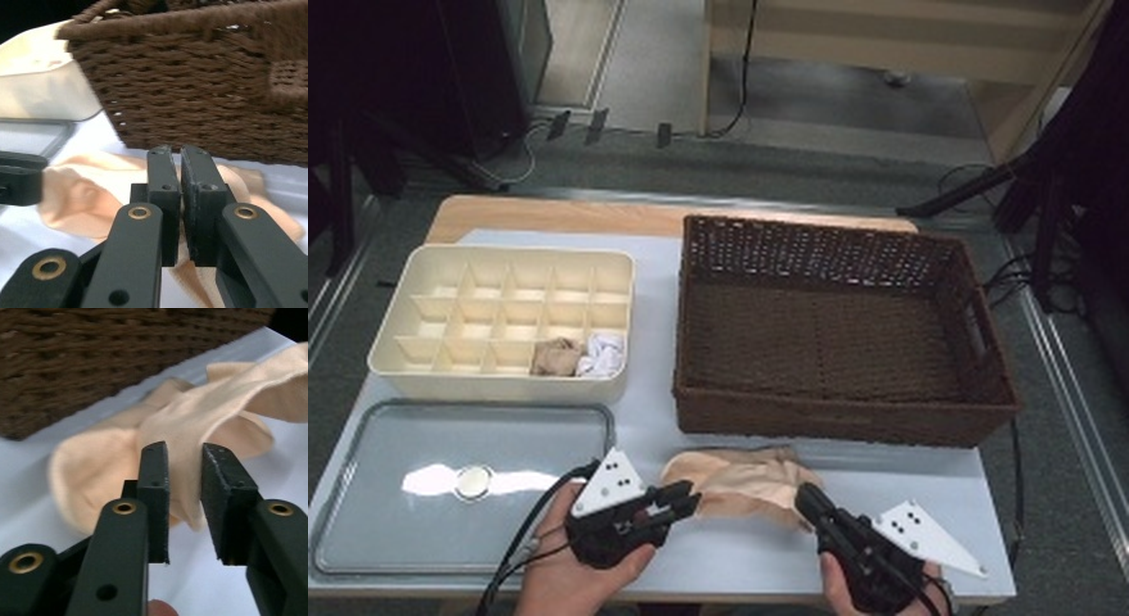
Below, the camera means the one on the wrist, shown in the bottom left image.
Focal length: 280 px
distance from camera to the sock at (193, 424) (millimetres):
119
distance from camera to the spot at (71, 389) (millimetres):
170
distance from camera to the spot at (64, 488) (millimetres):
111
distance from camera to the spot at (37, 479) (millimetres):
150
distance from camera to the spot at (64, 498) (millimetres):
107
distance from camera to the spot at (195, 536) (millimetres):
152
